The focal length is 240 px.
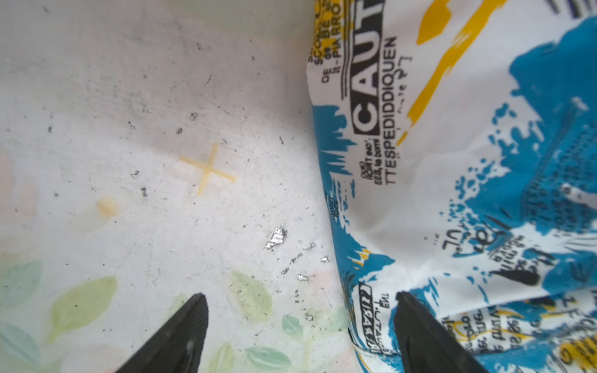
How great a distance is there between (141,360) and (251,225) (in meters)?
0.093

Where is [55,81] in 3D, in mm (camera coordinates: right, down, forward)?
(-127, -52, 125)

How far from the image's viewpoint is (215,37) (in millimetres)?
124

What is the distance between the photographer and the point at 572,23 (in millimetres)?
62

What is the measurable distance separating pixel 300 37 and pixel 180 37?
0.063 meters

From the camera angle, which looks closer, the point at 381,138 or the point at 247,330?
the point at 381,138

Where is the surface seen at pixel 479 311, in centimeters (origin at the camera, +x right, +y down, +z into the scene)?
(8.8, 5.6, 11.8)

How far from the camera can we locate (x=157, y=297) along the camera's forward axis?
0.167 m

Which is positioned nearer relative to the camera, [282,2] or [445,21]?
[445,21]

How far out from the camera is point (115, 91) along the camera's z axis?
0.421ft

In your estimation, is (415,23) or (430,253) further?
(430,253)

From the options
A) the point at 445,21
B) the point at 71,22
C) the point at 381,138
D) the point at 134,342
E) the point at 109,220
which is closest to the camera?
the point at 445,21

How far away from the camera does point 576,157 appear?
0.075 metres

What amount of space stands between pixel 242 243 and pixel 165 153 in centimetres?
6.9

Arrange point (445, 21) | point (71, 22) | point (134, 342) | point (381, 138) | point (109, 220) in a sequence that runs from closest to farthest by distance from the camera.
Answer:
point (445, 21), point (381, 138), point (71, 22), point (109, 220), point (134, 342)

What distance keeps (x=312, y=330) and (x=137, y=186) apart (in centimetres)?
15.2

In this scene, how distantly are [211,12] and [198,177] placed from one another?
8.4cm

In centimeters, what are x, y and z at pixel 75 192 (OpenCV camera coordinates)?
(-12.9, 0.3, 14.3)

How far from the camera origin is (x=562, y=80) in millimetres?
67

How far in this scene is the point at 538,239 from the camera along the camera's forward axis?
0.089 m

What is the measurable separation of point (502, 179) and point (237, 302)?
0.540 ft

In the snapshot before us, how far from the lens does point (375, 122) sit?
3.62 inches

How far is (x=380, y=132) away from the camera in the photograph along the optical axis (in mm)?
93
